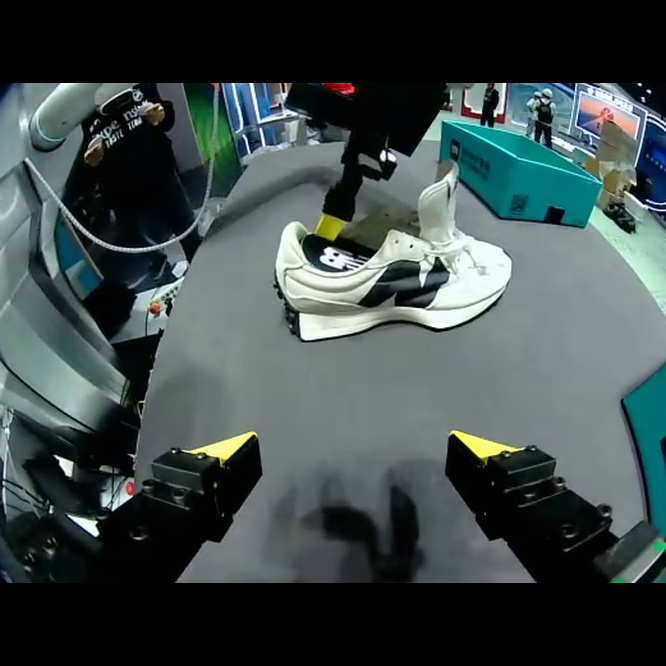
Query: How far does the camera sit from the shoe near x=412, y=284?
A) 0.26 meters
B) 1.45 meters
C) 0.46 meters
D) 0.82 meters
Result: A) 0.26 meters
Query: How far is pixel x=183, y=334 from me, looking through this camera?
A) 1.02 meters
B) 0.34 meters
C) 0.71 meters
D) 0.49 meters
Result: B) 0.34 meters
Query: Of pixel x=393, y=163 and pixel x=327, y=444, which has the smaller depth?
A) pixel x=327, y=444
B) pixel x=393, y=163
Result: B) pixel x=393, y=163
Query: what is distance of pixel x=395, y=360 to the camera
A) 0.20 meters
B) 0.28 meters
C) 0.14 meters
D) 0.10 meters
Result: B) 0.28 meters
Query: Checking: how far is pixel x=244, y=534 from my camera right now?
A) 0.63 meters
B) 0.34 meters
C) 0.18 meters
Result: C) 0.18 meters
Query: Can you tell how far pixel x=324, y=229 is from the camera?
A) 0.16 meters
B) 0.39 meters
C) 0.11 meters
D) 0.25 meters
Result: D) 0.25 meters
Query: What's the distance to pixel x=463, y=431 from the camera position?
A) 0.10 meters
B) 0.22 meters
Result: B) 0.22 meters
